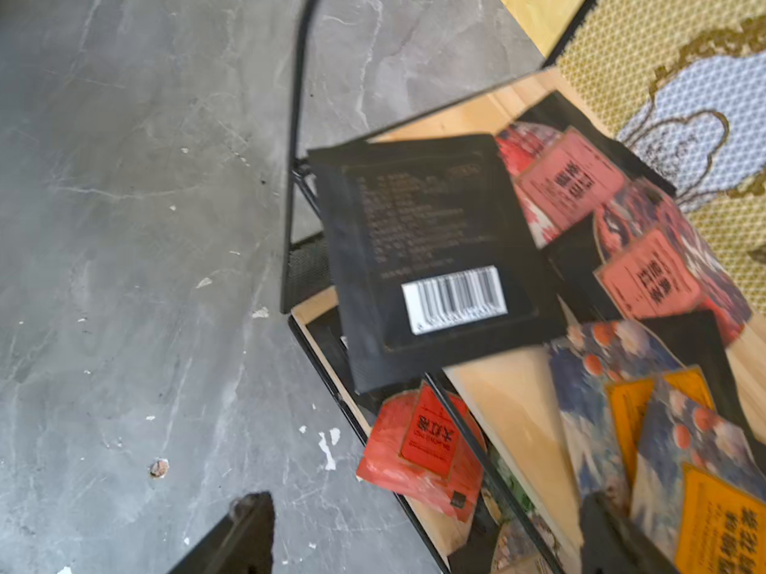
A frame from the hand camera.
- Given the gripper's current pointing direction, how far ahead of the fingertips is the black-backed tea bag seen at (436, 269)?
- For the fingertips to be even with the black-backed tea bag seen at (436, 269), the arm must advance 2.7 inches.
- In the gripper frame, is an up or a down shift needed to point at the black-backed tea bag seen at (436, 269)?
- In gripper coordinates, the vertical direction toward the black-backed tea bag seen at (436, 269) is up.
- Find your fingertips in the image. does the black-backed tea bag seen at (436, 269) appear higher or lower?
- In the image, the black-backed tea bag seen at (436, 269) appears higher than the fingertips.
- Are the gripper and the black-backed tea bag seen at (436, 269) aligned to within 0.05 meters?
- yes
